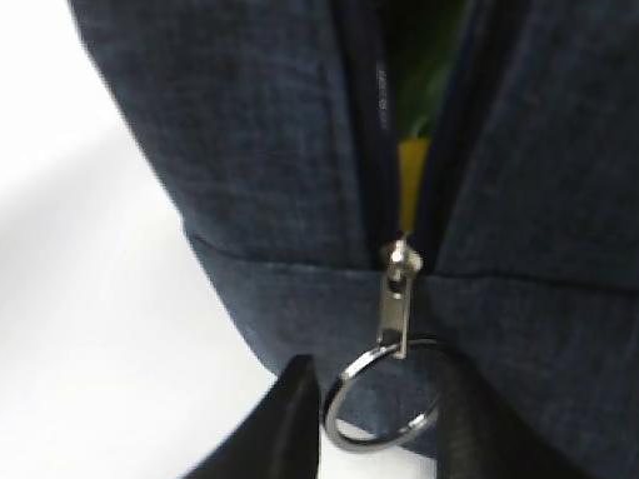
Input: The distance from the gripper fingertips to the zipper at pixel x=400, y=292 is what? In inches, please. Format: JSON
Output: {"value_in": 1.0}
